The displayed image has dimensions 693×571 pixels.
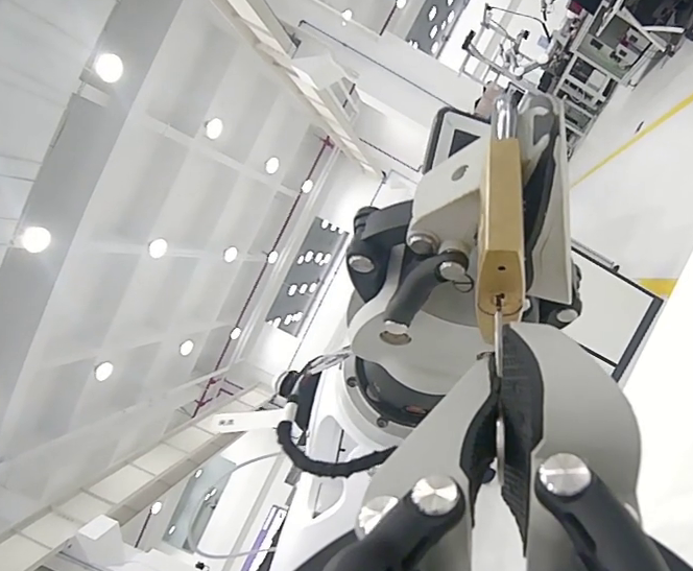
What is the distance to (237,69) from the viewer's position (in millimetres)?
5257

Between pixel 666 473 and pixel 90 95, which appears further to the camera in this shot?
pixel 90 95

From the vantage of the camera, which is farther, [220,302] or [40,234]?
[220,302]

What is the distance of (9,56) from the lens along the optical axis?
3380 mm

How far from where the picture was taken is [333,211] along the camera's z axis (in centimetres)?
699.8

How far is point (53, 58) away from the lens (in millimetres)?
3618

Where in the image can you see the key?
(498, 342)

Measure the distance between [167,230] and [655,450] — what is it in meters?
5.37

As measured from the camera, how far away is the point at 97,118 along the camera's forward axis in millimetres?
4132

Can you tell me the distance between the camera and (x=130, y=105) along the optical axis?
431.1 cm

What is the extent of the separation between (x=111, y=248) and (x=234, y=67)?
2.01 meters

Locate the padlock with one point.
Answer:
(499, 231)

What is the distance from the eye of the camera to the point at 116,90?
4156 mm

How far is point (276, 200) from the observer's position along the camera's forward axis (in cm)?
687.7

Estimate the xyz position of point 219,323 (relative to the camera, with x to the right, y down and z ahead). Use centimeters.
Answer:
(-157.6, 45.6, 696.3)

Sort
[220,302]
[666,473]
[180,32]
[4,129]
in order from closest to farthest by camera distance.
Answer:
[666,473]
[4,129]
[180,32]
[220,302]

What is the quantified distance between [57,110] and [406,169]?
403.6 centimetres

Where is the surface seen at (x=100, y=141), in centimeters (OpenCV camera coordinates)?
(-176.0, -105.9, 422.9)

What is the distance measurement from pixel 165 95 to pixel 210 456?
4.19 m
